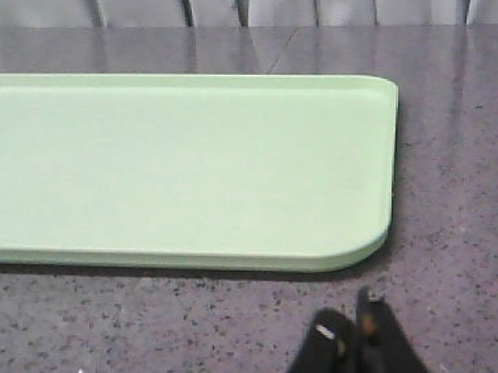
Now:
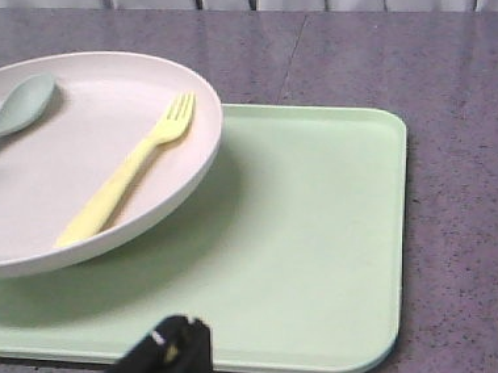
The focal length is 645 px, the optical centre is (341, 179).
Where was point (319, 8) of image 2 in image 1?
[310, 23]
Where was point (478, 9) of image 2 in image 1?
[469, 22]
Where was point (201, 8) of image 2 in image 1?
[191, 25]
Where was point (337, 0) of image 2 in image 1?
[327, 14]
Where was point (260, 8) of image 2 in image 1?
[251, 24]
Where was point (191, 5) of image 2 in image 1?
[181, 23]
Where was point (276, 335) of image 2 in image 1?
[250, 242]
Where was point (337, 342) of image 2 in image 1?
[319, 245]
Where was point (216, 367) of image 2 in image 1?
[177, 261]
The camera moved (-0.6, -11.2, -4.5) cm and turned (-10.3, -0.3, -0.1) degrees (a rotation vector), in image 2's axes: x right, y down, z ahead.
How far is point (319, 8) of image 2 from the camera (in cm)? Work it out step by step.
In image 1: (310, 23)
Lens distortion: small
Corrected for the turn = (310, 23) rotated by (10.3, 0.3, 0.1) degrees = (312, -107)
Disparity in y = -107 - 8 = -115 px
Pixels from centre = -107 - 179 = -286 px
Depth = (focal length * move down - pixels from centre * move ahead) / disparity = (645 * (-11.2) - (-286) * (-4.5)) / (-115) = (-7224 - 1287) / (-115) = -8511 / (-115) = 74.0 cm
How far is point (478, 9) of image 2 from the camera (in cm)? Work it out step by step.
In image 1: (469, 22)
Lens distortion: small
Corrected for the turn = (469, 22) rotated by (10.3, 0.3, 0.1) degrees = (481, -108)
Disparity in y = -108 - 9 = -117 px
Pixels from centre = -108 - 179 = -287 px
Depth = (focal length * move down - pixels from centre * move ahead) / disparity = (645 * (-11.2) - (-287) * (-4.5)) / (-117) = (-7224 - 1291.5) / (-117) = -8515.5 / (-117) = 72.8 cm
